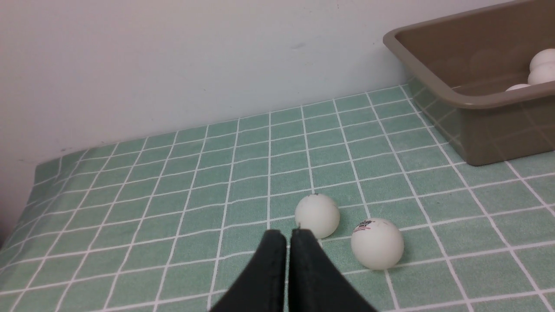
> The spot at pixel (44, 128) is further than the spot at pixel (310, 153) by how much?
0.096 m
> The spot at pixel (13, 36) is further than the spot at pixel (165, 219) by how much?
0.080 m
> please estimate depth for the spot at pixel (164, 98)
0.537 m
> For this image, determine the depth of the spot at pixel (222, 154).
0.486 m
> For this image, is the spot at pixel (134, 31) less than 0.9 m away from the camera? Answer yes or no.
Yes
